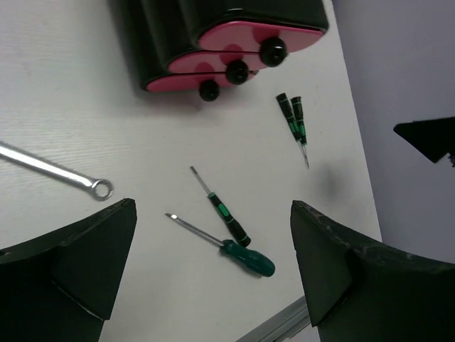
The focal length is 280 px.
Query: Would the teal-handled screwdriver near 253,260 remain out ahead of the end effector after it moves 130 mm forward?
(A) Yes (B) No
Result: B
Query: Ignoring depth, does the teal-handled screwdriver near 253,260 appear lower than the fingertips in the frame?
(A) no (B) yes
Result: B
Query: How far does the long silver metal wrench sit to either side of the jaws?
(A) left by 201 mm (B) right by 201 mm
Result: A
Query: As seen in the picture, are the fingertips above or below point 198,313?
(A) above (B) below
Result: A
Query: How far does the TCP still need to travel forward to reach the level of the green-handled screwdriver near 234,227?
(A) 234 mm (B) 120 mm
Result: B
